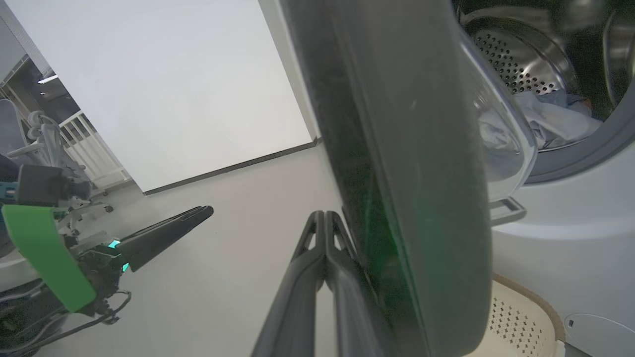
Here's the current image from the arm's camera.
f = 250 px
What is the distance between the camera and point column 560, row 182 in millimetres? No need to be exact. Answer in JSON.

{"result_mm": 272}

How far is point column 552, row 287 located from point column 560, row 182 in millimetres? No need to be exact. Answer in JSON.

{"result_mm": 163}

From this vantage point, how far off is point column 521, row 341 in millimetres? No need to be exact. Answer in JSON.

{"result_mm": 365}

